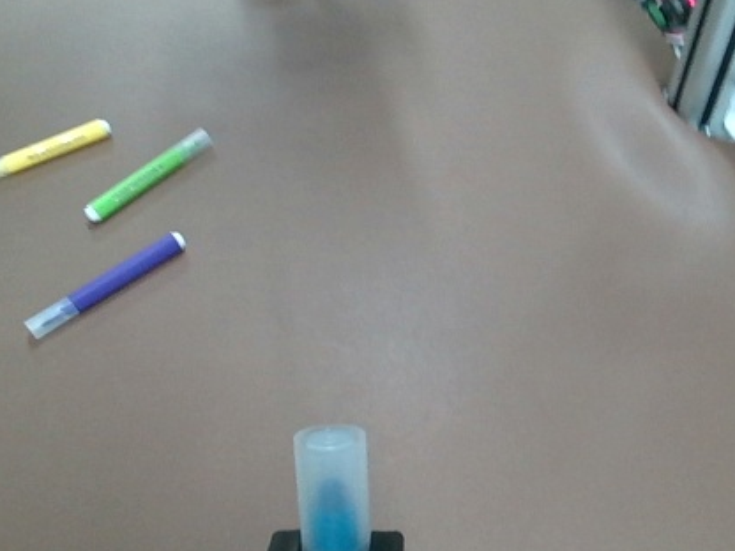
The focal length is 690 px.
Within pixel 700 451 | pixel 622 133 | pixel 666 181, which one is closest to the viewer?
pixel 700 451

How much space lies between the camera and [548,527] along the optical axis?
14.97 inches

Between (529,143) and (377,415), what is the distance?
0.998ft

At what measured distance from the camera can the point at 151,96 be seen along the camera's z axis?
703 millimetres

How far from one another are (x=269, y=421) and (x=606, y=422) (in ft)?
0.707

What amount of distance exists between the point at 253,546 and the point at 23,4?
30.07 inches

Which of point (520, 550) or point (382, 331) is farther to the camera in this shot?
point (382, 331)

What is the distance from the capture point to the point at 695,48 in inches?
23.08

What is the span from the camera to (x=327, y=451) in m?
0.142

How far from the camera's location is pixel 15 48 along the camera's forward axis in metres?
0.787

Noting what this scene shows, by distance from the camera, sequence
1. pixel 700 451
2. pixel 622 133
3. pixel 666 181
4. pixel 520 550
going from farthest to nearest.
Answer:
pixel 622 133, pixel 666 181, pixel 700 451, pixel 520 550

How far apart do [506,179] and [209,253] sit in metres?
0.253

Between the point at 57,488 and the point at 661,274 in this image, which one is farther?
the point at 661,274

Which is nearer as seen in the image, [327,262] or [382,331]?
[382,331]

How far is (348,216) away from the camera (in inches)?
22.25

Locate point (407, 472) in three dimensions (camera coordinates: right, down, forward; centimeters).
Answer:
(2.4, 12.0, 41.0)

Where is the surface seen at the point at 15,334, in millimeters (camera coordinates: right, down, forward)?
(-260, 44, 506)

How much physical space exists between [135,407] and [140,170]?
0.253 metres

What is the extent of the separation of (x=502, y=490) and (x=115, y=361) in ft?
0.918

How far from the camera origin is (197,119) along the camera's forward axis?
0.672 meters

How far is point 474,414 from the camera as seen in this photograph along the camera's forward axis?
43.3cm

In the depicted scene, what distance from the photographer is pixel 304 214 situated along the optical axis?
570 millimetres

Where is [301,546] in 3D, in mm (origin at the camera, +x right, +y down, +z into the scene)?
(-15, 60, 147)
